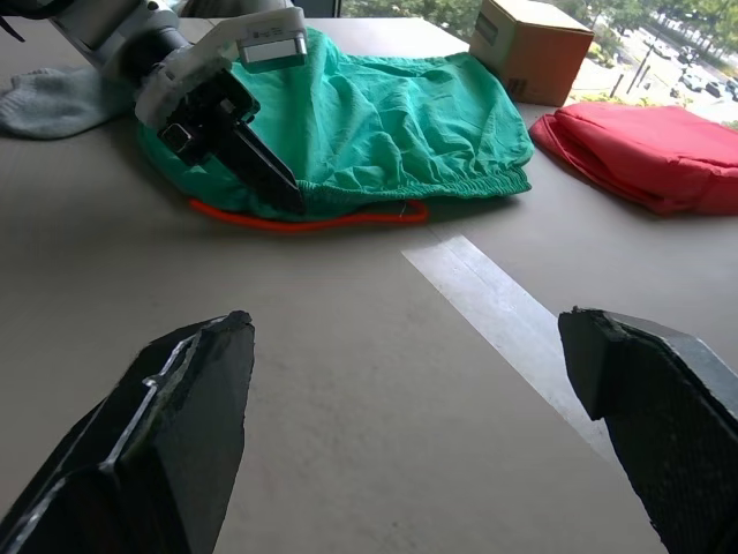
[INFO] which farther the spot at column 24, row 181 or the grey sock located at column 58, row 100: grey sock located at column 58, row 100
[INFO] straight-line distance the spot at column 271, row 351 to the grey sock located at column 58, row 100 (millimeters): 329
[INFO] measured distance the spot at column 344, row 287 to the spot at column 340, row 531 (millimeters): 138
[INFO] the spot at column 344, row 287 z-depth (millimeters): 278
[INFO] the spot at column 449, row 486 z distance from camera (millimeters): 192
